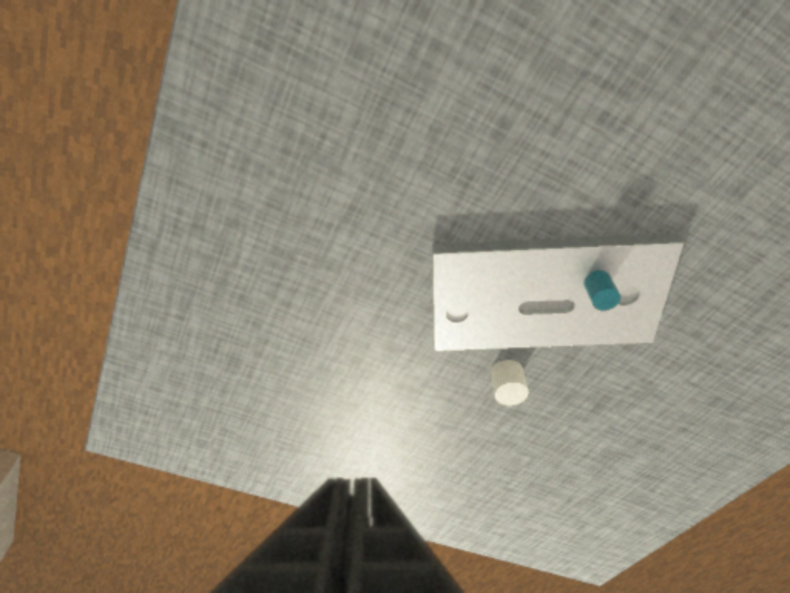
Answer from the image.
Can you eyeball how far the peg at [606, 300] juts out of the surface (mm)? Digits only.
24
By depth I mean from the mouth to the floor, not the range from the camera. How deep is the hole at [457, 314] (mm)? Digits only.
3
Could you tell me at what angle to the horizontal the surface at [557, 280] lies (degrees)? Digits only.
0
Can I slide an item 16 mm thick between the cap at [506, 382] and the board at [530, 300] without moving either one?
Yep.
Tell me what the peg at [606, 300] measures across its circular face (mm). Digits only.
21
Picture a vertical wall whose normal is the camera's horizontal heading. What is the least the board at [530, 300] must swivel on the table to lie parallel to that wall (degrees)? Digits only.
3
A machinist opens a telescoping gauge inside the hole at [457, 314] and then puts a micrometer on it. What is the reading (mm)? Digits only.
19
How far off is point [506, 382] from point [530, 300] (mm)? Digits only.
82
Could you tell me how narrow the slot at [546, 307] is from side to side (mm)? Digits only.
14
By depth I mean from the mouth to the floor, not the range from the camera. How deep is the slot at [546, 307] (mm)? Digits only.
6
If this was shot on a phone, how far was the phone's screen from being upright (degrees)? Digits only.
53
